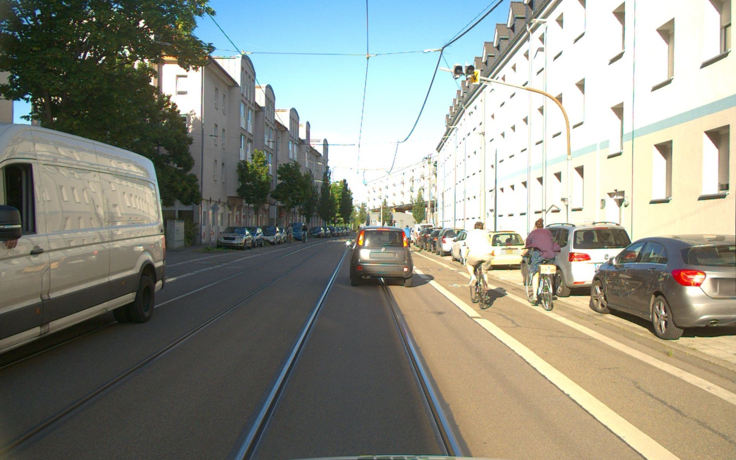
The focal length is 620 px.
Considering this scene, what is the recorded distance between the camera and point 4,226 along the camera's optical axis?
5879mm

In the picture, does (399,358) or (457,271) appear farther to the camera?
(457,271)

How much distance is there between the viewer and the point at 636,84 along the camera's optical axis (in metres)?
18.5

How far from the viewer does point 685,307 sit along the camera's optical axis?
8.62 m

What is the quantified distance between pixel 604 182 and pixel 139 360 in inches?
694

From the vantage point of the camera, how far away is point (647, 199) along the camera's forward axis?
699 inches

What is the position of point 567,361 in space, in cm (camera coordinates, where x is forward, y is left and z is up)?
(748, -234, -156)

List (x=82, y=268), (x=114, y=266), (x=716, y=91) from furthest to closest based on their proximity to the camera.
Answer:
(x=716, y=91) > (x=114, y=266) > (x=82, y=268)

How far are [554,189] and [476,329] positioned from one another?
1809cm

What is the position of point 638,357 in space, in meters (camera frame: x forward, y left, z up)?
(7.92, -3.38, -1.60)

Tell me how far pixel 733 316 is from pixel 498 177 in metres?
28.9

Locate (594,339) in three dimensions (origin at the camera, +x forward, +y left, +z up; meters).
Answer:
(9.16, -3.26, -1.60)

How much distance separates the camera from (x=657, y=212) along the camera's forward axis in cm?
1712

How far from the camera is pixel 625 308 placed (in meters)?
10.9

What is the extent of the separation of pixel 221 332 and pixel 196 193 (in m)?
32.4

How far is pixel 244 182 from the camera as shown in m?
51.5

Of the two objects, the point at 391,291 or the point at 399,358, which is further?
the point at 391,291

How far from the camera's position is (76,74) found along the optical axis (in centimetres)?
1664

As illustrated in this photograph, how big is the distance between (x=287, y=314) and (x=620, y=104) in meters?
14.3

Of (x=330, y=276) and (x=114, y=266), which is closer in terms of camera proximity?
(x=114, y=266)

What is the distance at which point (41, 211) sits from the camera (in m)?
7.04

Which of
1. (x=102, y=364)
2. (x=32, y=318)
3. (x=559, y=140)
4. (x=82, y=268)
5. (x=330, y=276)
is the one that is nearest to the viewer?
(x=32, y=318)

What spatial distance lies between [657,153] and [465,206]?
31.6m
